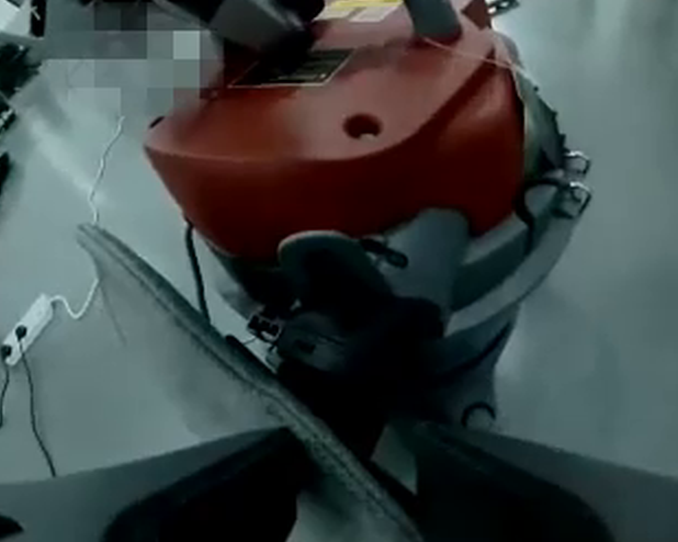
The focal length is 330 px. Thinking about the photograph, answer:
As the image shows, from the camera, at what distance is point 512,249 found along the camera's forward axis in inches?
6.65

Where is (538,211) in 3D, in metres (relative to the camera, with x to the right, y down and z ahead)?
(0.114, -0.034, 0.170)

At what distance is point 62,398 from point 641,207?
1.35m

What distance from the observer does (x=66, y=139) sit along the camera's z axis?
1.44 m

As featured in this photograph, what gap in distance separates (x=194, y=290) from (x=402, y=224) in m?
0.66

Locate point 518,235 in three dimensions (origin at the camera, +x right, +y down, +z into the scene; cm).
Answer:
(9.8, -1.9, 16.6)

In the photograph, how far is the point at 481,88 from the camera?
5.05 inches

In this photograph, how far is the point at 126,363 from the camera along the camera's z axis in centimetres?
65.4

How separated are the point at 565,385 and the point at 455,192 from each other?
0.46m

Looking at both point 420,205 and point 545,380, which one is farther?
point 545,380

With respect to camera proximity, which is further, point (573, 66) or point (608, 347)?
point (573, 66)

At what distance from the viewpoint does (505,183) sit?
150 mm

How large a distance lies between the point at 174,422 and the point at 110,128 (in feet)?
4.57

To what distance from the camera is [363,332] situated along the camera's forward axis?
12.6cm

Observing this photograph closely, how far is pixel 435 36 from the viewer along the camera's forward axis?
136mm

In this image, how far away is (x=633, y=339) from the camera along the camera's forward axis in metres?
0.42

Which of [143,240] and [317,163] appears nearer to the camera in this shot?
[317,163]
